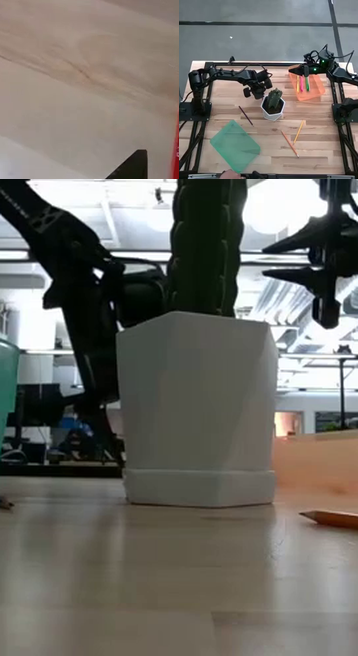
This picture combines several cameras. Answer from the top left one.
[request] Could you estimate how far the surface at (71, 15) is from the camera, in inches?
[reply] about 5.4 inches
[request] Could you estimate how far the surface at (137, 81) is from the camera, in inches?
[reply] about 5.0 inches
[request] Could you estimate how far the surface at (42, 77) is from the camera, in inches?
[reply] about 6.0 inches
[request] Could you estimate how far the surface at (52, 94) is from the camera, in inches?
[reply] about 6.0 inches
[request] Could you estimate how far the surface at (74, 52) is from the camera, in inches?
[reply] about 5.5 inches
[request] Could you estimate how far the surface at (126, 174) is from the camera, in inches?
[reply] about 3.1 inches
